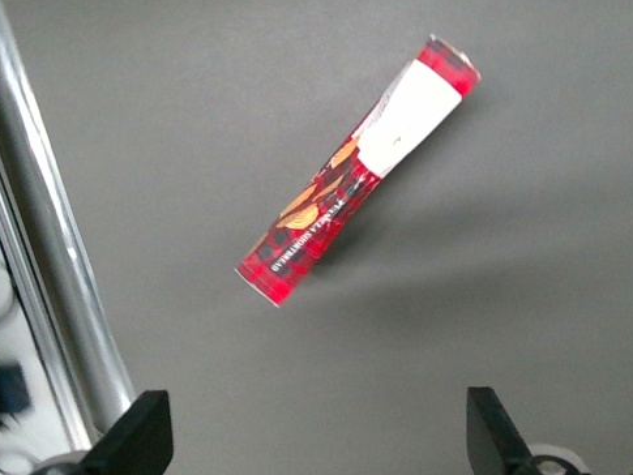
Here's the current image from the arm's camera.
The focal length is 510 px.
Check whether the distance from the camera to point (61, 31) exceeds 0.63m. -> no
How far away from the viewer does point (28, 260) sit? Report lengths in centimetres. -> 49.1cm
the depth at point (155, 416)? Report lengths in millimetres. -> 142mm
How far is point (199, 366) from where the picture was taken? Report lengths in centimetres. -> 50.1cm
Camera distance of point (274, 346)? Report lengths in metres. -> 0.486m
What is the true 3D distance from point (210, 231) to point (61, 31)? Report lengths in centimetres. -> 21.2cm
